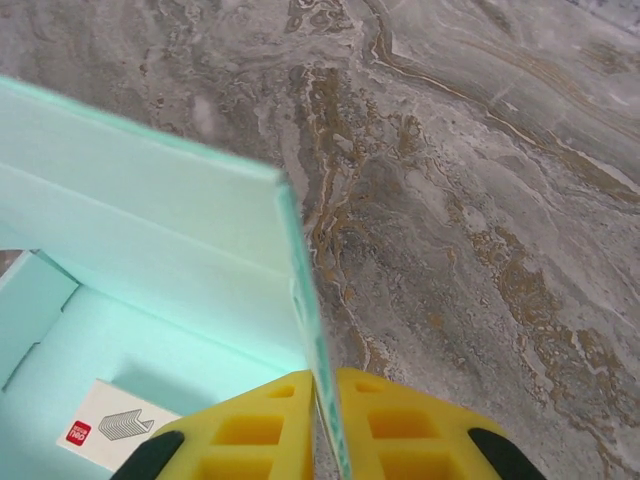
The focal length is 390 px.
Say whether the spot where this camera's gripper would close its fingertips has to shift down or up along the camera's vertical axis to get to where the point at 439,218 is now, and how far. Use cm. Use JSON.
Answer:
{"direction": "up", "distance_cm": 4.8}

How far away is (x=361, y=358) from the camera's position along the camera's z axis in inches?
8.06

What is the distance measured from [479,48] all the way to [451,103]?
0.055 meters

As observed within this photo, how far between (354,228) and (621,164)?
0.562ft

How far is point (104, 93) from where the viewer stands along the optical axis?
0.899ft

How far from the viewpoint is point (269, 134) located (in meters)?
0.256

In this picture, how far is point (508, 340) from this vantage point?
20.5 centimetres

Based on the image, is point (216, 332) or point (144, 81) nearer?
point (216, 332)

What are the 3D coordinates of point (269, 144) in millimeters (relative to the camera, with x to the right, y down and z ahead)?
(-34, -62, 253)

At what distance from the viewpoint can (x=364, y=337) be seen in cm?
20.9

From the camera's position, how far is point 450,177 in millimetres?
240

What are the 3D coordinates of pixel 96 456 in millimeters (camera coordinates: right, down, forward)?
(-99, 95, 170)

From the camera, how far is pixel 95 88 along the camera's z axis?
0.276m

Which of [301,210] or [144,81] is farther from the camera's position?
[144,81]

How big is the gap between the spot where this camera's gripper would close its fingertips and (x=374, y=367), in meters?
0.117

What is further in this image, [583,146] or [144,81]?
[144,81]

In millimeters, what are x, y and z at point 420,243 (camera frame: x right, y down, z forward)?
(57, 2, 226)

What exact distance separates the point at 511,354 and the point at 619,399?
54 mm

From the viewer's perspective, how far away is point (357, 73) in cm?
27.2

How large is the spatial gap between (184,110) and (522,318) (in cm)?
24.7

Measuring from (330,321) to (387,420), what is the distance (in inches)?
5.56

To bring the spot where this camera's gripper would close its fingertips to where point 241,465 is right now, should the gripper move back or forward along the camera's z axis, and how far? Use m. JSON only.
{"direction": "back", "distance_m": 0.034}

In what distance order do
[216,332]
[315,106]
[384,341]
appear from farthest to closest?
[315,106]
[384,341]
[216,332]

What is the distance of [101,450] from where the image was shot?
6.72 inches

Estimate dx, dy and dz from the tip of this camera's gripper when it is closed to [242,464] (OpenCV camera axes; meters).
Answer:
(-0.013, -0.001, -0.034)

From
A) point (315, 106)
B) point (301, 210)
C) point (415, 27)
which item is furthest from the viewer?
point (415, 27)
